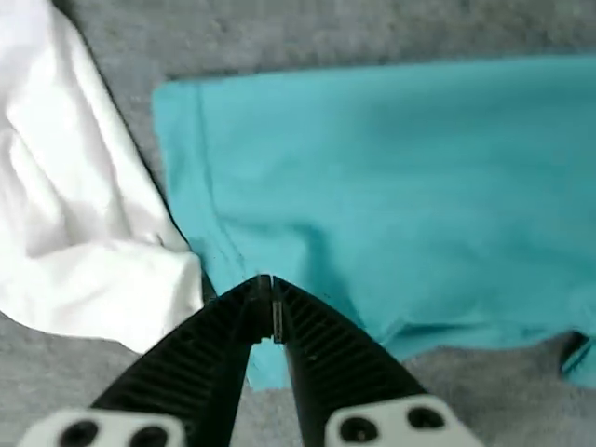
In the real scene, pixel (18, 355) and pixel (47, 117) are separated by 13.3 centimeters, point to point.
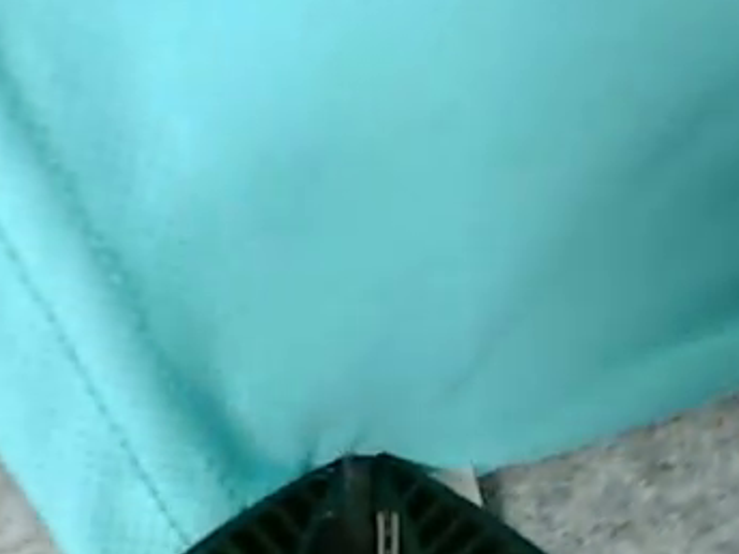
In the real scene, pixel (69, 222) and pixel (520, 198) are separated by 4.6 centimeters, point to point.
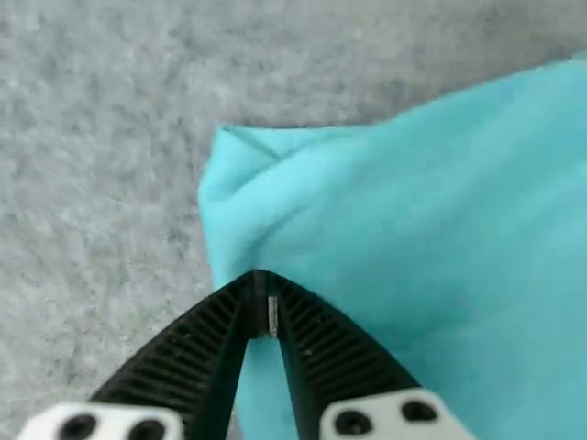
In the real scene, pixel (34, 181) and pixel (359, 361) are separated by 9.8 centimeters, point to point.
